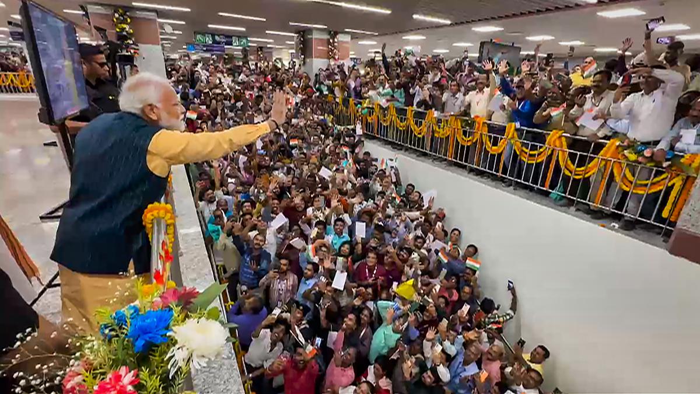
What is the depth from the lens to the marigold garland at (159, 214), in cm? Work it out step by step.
Edges: (170, 204), (170, 251)
Real size across the line of sight ~ 16.0 cm
Size in the image = 251 - 204 = 47 px
Focal length ~ 390 px
Depth = focal length * real size / size in the image = 390 * 16.0 / 47 = 132.8 cm
